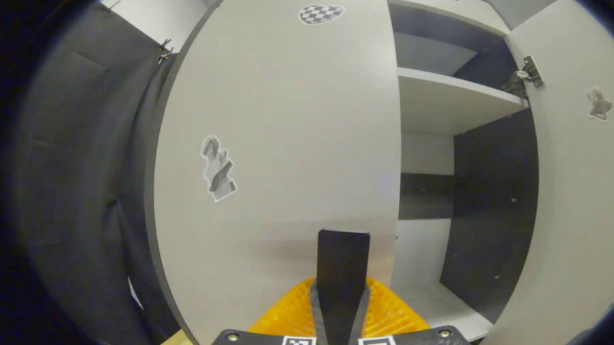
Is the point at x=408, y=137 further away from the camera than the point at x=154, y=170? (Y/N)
Y

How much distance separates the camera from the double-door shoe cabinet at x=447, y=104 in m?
0.269 meters

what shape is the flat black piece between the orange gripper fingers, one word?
Rectangular

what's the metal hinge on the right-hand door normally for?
It attaches the door to the cabinet and lets it swing open and closed.

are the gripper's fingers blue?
No, they're orange.

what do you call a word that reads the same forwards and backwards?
It's called a palindrome.

